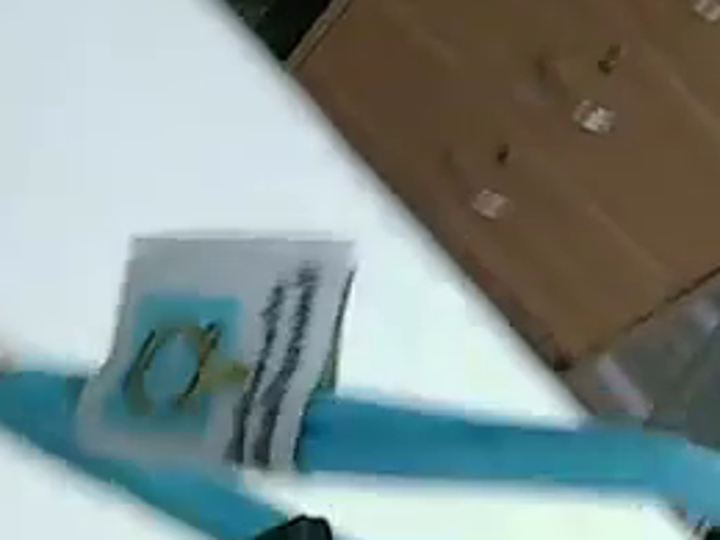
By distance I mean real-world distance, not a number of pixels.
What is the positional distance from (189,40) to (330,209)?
95mm

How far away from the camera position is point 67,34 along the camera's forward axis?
0.520 meters

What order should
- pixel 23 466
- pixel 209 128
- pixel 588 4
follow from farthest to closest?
pixel 588 4 > pixel 209 128 > pixel 23 466

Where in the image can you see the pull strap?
(433, 450)

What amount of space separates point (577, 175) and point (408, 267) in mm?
985

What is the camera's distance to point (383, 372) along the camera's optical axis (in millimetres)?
514

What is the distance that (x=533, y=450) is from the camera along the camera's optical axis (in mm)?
141

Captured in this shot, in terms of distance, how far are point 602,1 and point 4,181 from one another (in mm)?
1028

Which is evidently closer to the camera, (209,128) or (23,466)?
(23,466)

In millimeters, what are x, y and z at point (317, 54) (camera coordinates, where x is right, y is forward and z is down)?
(-55, 1640, -277)

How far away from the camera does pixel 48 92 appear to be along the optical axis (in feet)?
1.637

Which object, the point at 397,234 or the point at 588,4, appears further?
the point at 588,4

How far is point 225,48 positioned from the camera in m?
0.564

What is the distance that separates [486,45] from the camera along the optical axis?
1.489m

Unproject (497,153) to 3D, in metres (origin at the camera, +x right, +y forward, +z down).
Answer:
(0.170, 1.556, -0.144)

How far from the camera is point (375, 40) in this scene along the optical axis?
5.165 feet

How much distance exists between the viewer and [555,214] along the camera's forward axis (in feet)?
5.090

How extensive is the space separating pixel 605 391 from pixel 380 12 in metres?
0.608
